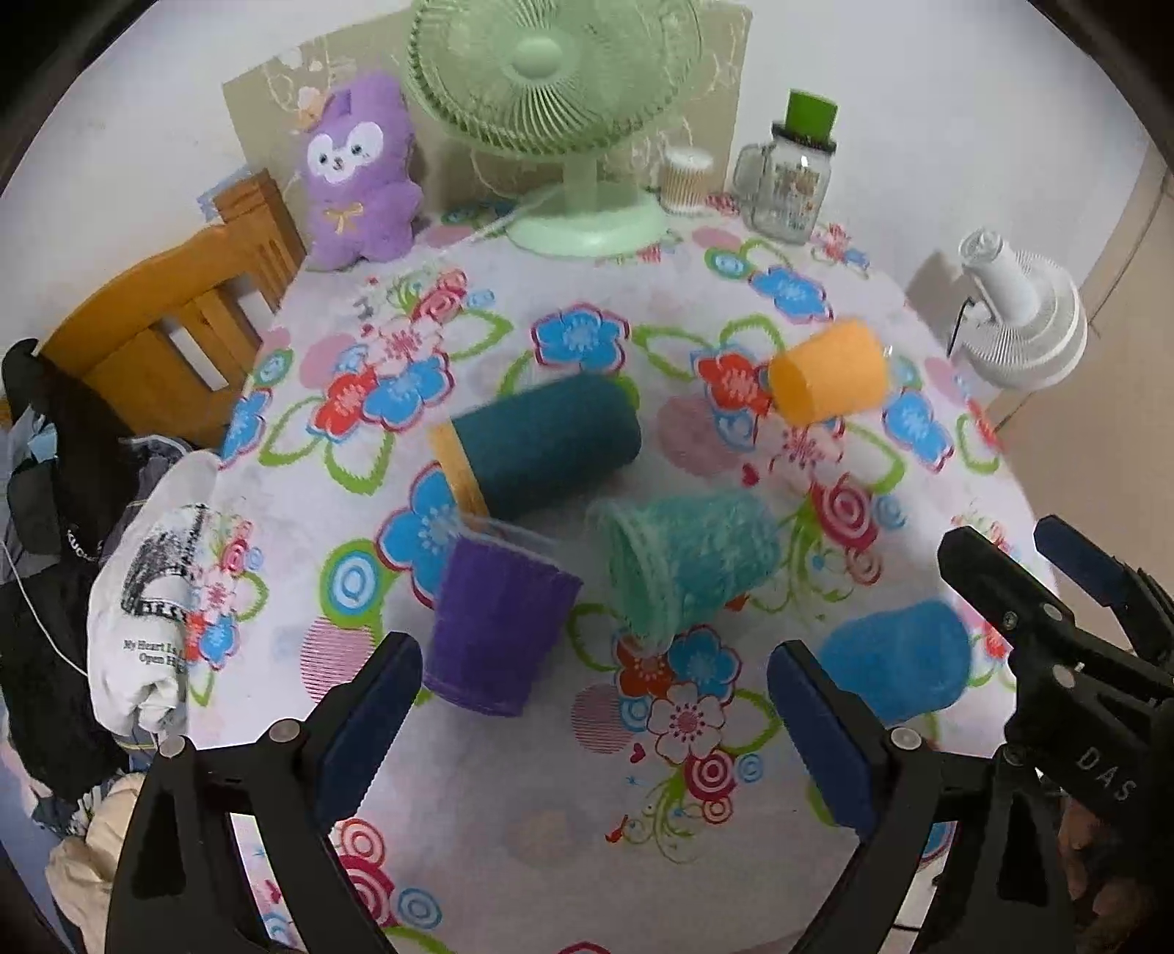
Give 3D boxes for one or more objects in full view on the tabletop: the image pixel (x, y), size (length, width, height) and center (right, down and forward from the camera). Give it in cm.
- purple plastic cup: [502, 605], [7.6, 5.5, 7.0], [-4.2, 7.2, 19.9] cm
- teal plastic cup: [673, 563], [8.3, 6.8, 7.4], [5.3, 4.2, 21.3] cm

